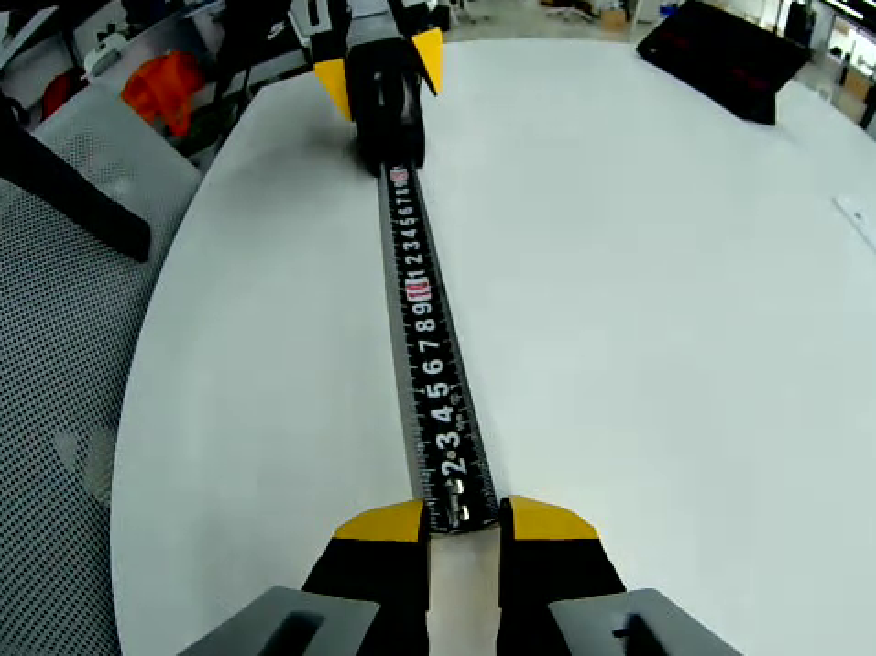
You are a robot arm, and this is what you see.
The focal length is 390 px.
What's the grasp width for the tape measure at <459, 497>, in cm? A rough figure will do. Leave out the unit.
3

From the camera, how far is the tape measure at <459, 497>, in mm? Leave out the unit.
116

